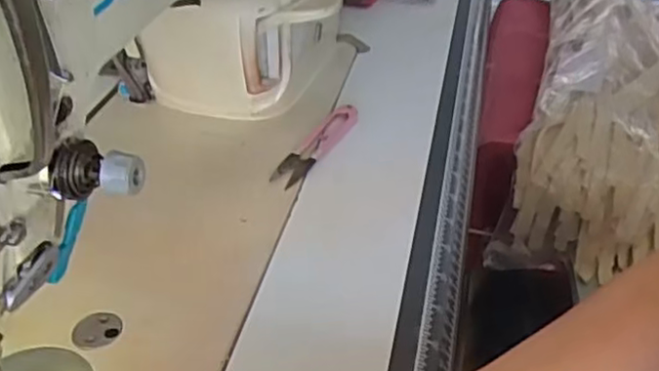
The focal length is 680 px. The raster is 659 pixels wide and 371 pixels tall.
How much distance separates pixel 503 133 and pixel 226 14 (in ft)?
2.000

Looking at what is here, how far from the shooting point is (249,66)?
0.499m

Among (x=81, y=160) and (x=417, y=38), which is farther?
(x=417, y=38)

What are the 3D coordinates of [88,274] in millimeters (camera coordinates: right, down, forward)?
(-137, 51, 405)

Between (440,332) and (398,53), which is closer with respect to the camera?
(440,332)

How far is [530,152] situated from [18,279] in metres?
0.612

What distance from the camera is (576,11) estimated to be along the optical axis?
1.018 meters

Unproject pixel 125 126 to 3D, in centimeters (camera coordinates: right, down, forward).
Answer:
(-15.3, -4.5, 53.4)

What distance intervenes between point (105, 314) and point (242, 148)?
16.3cm

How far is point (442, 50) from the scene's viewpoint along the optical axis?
0.624 metres

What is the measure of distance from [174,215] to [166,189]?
0.026 metres

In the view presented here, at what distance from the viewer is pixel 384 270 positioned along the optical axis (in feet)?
1.314

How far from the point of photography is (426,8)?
0.695 metres

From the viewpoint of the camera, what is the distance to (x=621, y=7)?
1.006 metres

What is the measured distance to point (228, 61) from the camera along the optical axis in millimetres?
508

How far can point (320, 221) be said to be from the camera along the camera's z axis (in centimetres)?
43.2

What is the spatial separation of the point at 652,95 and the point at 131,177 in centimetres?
77.6

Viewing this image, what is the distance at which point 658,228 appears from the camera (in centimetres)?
73.5

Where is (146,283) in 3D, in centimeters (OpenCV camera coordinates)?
(-10.5, 5.7, 40.6)

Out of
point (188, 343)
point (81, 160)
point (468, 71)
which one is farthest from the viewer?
point (468, 71)

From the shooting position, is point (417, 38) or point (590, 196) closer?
point (417, 38)

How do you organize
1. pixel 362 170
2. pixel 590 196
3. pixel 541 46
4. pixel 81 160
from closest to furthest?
1. pixel 81 160
2. pixel 362 170
3. pixel 590 196
4. pixel 541 46

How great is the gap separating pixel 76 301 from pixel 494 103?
72.7 centimetres
